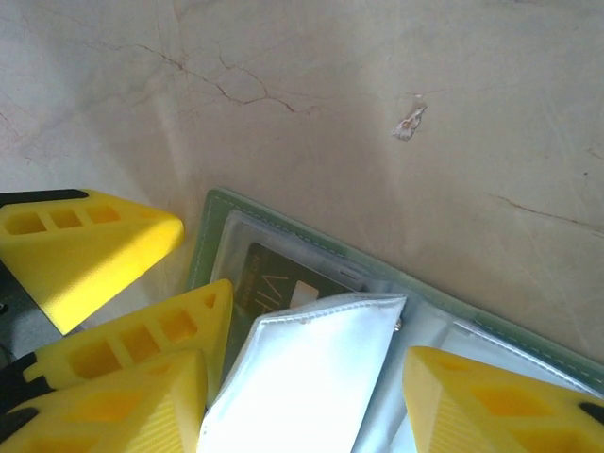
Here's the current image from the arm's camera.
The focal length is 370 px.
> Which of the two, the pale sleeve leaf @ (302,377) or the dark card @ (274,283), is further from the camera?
the dark card
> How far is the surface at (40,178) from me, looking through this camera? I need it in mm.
198 mm
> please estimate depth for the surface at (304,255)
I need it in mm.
130 mm
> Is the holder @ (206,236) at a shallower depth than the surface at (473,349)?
nope
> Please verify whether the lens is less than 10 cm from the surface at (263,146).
nope
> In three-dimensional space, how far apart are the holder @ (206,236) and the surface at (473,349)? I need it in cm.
10.4 cm
